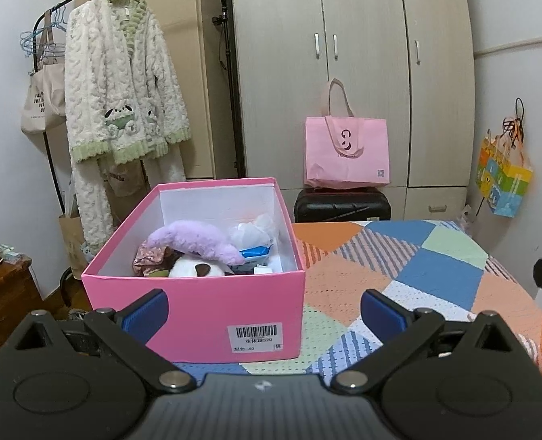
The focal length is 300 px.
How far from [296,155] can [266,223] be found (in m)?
0.805

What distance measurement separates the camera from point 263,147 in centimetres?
118.1

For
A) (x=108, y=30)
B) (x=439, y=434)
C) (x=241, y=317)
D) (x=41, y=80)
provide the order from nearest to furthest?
(x=439, y=434), (x=241, y=317), (x=108, y=30), (x=41, y=80)

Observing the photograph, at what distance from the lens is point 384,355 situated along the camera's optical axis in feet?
0.223

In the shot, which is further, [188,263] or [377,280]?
[377,280]

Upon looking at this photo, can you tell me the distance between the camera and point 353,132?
105.5cm

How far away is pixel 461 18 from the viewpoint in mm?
888

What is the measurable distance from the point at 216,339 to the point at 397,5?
1304 millimetres

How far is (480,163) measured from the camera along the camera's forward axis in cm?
95.4

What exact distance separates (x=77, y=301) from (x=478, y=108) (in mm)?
2187

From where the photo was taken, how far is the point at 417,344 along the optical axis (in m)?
0.070

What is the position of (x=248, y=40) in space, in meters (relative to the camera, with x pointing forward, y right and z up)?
(1.015, -0.080, 0.691)

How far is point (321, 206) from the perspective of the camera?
3.445ft

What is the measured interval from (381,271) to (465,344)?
0.373m

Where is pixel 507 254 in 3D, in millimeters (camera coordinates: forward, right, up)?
(884, 908, -129)

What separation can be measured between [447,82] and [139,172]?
145.3 centimetres

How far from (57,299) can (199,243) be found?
1.433 meters

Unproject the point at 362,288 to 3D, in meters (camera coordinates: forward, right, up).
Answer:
(0.385, 0.123, -0.092)

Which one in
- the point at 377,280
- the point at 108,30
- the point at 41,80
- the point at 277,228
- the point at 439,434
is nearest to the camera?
the point at 439,434

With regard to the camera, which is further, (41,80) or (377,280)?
(41,80)

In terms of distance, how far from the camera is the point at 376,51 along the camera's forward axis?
1.001 metres

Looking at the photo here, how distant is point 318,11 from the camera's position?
951 mm

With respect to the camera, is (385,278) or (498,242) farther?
(498,242)
